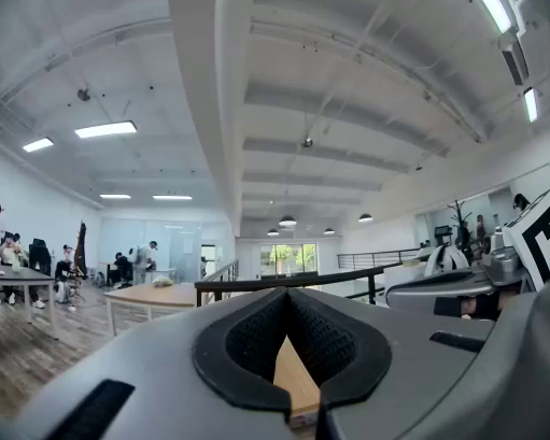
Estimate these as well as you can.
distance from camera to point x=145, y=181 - 4.60 m
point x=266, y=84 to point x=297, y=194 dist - 4.36 m
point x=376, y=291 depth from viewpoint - 1.43 m
